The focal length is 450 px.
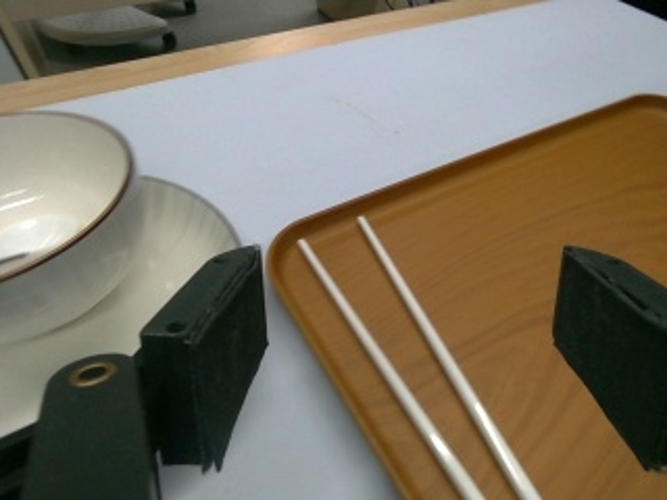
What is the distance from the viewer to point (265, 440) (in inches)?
7.54

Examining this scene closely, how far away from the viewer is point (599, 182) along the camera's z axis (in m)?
0.303

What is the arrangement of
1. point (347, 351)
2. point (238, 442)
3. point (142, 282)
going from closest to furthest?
1. point (238, 442)
2. point (347, 351)
3. point (142, 282)

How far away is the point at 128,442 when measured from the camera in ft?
0.179

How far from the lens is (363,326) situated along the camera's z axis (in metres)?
0.225

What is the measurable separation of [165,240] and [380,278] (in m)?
0.118

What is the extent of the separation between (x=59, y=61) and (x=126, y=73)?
57.19 inches

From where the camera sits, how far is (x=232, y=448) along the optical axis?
7.47 inches

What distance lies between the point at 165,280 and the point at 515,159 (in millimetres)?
247

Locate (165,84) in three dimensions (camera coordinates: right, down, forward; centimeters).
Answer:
(-14.1, -14.0, 39.1)

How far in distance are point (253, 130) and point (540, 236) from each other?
217 millimetres

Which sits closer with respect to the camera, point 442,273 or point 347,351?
point 347,351

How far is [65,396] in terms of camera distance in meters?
0.064

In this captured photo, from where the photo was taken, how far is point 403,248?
0.260m

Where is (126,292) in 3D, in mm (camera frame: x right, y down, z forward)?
(-104, 22, 234)

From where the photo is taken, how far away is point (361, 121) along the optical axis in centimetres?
35.5

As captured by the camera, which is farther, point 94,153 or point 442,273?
point 442,273
